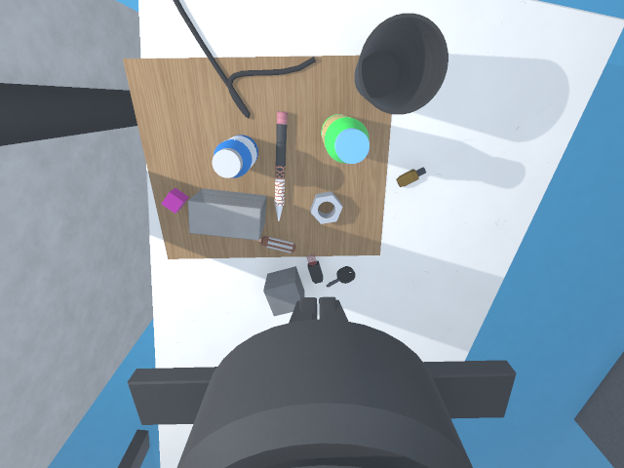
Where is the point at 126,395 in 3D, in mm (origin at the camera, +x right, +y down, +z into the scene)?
(-1056, 917, 1754)

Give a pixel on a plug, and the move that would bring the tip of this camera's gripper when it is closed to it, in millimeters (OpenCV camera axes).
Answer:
(409, 176), offset (130, -109, 280)

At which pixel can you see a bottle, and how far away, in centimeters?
[347, 141], 27.4 centimeters

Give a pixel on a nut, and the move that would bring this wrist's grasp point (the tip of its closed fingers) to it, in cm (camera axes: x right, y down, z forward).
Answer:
(328, 215), offset (2.0, -5.7, 29.9)

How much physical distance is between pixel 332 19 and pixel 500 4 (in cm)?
19.1

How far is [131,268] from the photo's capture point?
1.097 meters

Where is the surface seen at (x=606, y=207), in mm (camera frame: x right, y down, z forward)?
(1282, -117, 1341)

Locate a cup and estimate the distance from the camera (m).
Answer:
[402, 63], 0.356 m

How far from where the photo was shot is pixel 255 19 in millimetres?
354

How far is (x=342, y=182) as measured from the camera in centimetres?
43.0

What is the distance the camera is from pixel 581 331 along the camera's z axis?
1.615m

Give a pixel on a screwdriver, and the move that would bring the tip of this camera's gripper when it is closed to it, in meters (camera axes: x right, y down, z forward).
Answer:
[277,244], offset (-0.053, -0.017, 0.311)

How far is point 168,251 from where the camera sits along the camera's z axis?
468 mm

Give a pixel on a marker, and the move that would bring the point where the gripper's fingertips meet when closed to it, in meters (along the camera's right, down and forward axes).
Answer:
(280, 161), offset (-0.044, -0.127, 0.267)

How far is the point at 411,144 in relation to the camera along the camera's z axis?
1.350 feet

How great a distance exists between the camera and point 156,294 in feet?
1.641

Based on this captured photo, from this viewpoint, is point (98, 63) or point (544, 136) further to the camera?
point (98, 63)

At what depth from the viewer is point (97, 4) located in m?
0.742

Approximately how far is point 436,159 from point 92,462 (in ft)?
8.965

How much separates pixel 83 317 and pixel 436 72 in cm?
102.7

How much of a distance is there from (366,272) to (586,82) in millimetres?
373

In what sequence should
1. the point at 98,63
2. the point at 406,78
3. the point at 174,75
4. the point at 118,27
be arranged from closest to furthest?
the point at 406,78, the point at 174,75, the point at 98,63, the point at 118,27

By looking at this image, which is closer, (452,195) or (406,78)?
(406,78)
